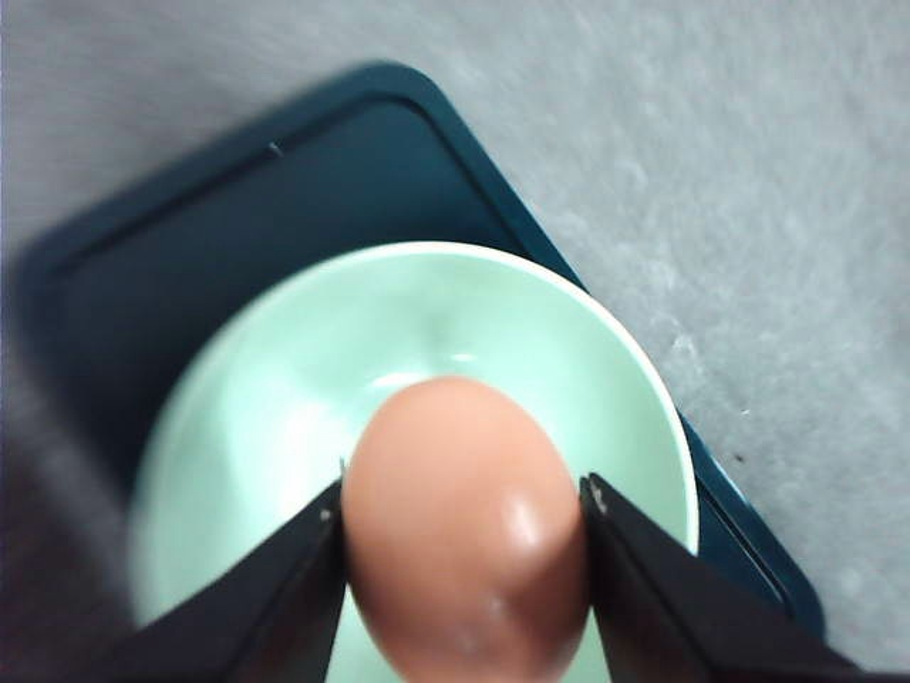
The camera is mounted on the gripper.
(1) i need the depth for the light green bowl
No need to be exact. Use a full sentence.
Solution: The camera sees the light green bowl at a depth of 18 cm.
